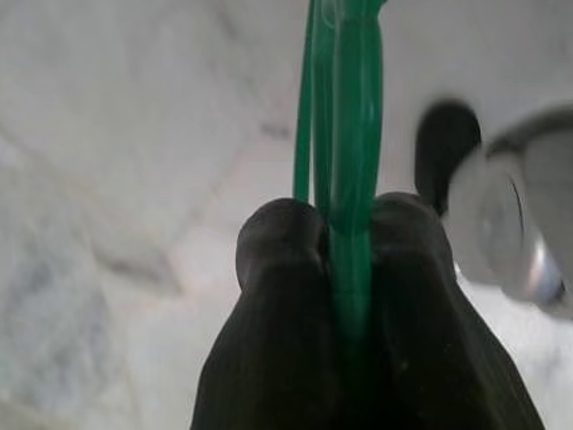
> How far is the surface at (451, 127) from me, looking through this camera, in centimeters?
56.1 cm
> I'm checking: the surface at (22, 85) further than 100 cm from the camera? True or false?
false
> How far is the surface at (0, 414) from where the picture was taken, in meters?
0.731 m
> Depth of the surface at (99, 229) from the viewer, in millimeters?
657 mm
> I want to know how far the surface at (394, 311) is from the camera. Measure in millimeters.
66 mm
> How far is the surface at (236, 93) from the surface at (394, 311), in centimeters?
55.9 cm
